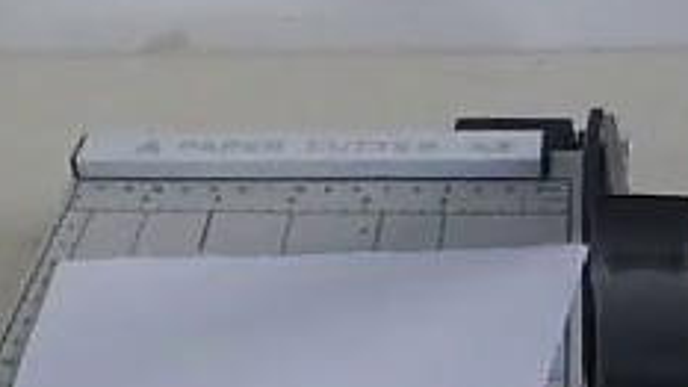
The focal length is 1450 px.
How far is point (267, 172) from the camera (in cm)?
50.2
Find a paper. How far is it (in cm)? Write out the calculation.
Position in the image: (349, 370)
Edge pixels: (19, 372), (547, 372)
Span in pixels = 547 - 19 = 528 px
Actual span ≈ 15.5 cm
Depth = focal length * actual span / span in pixels = 1450 * 15.5 / 528 = 42.6 cm
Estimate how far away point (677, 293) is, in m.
0.218
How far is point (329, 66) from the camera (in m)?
0.646
